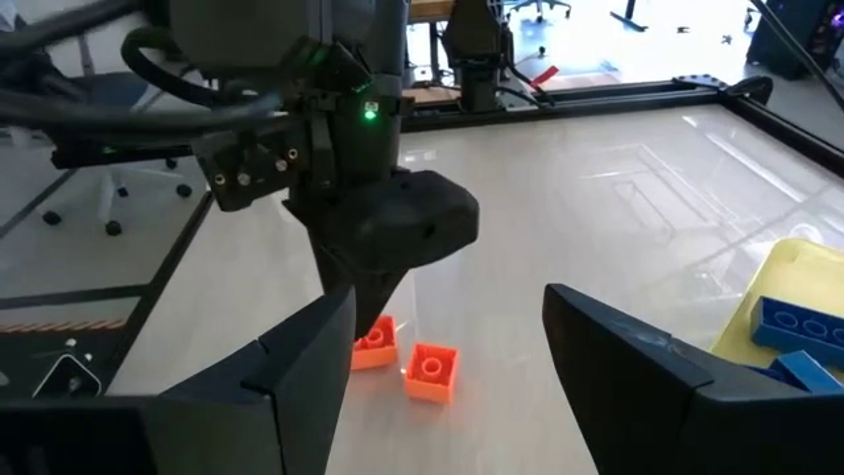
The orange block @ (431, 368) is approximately 3.3 centimeters in width.
